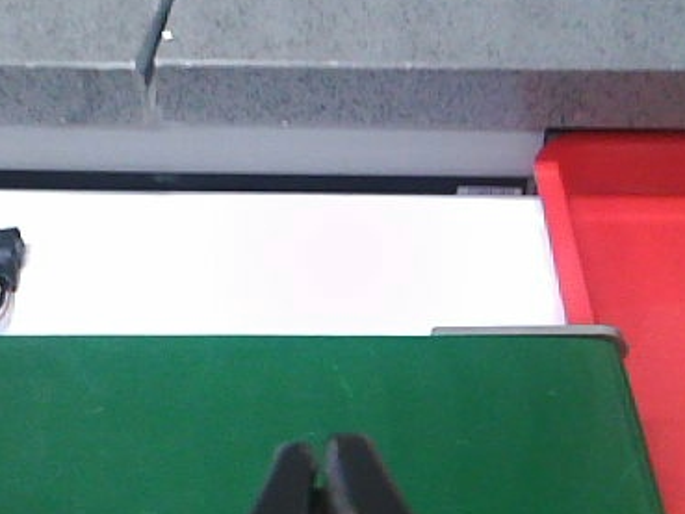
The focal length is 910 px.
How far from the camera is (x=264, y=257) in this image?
1.666 ft

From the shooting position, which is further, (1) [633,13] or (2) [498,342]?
(1) [633,13]

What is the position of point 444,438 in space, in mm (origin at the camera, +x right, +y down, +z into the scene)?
(38, 67, 340)

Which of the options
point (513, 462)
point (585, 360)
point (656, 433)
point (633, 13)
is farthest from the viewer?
point (633, 13)

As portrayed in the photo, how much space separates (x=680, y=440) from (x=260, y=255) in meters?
0.233

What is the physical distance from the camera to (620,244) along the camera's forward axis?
51.3 centimetres

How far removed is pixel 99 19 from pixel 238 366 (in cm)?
24.9

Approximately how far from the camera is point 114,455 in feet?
1.098

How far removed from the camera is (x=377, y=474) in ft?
0.334

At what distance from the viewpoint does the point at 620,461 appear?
334 mm

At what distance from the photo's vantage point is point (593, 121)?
1.632 ft

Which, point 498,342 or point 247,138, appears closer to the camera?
point 498,342

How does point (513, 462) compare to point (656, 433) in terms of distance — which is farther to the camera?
point (656, 433)

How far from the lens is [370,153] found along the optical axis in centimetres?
53.9

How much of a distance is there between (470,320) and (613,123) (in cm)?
13.3

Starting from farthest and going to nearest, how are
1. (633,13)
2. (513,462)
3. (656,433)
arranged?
(633,13)
(656,433)
(513,462)

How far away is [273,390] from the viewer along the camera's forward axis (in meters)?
0.355

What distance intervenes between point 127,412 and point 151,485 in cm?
3.4

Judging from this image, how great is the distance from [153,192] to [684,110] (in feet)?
0.998

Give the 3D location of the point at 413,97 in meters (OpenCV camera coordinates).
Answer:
(0.038, -0.085, 0.489)

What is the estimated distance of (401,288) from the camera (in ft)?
1.607

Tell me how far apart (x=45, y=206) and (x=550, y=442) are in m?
0.337

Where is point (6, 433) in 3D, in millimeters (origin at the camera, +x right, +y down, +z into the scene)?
(-126, 66, 341)
